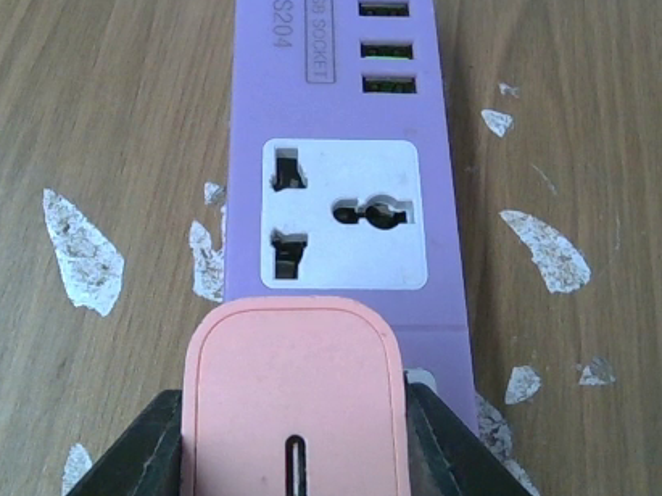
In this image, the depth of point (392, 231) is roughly 13.2 centimetres.
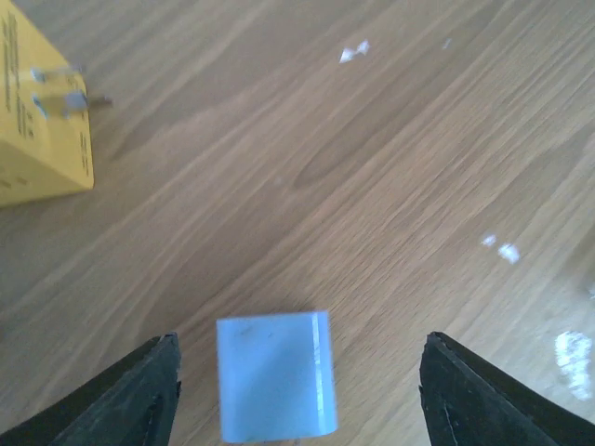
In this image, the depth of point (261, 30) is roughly 19.0 centimetres.
